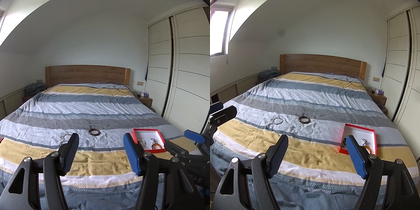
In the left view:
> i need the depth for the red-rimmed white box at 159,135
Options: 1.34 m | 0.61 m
0.61 m
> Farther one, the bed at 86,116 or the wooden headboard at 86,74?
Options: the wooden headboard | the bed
the wooden headboard
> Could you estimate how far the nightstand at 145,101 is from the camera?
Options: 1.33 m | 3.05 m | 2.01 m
2.01 m
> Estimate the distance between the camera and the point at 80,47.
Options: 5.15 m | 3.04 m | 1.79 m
1.79 m
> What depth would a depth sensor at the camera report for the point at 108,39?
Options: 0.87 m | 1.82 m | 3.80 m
1.82 m
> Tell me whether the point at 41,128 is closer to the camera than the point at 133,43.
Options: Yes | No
Yes
